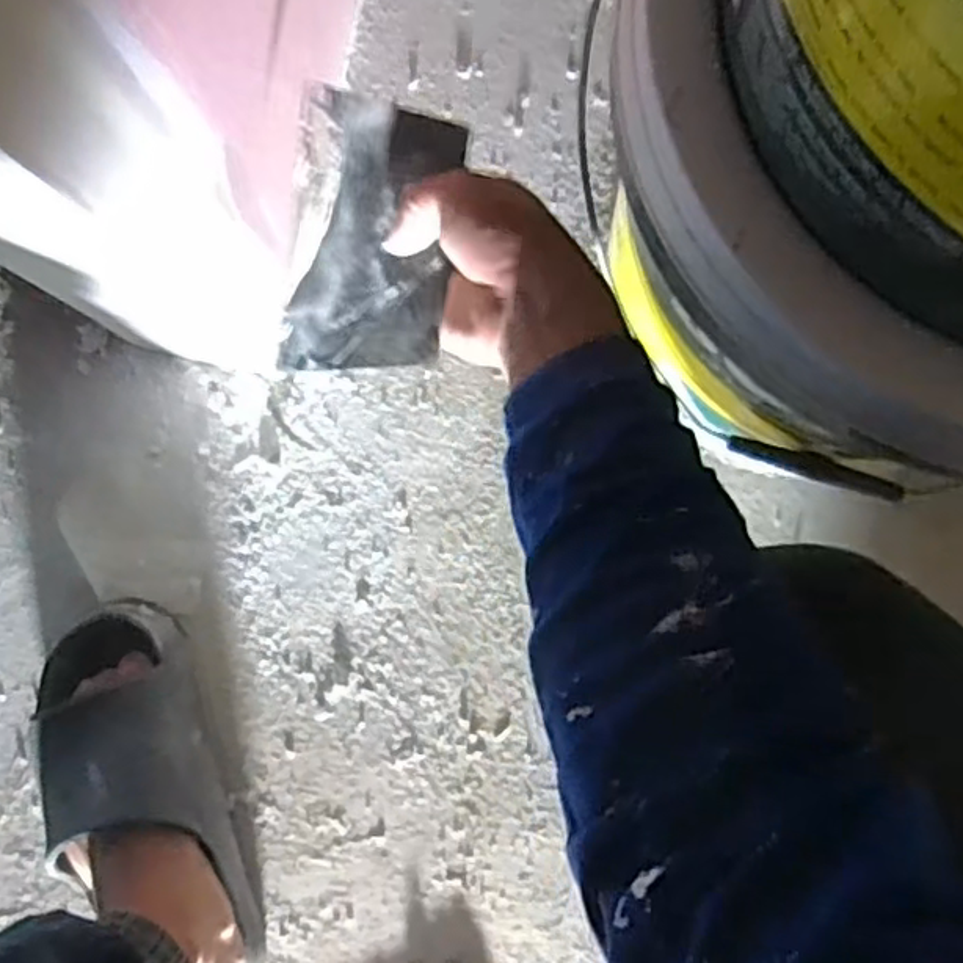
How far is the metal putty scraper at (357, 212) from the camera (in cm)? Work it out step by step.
Edges: (386, 98), (354, 368)
Physical size ≈ 14.1 cm
Apparent size = √((386 − 354)² + (368 − 98)²) = 272 px
Focal length ≈ 910 px
Depth = focal length × physical size ÷ apparent size = 910 × 14.1 ÷ 272 = 47.2 cm
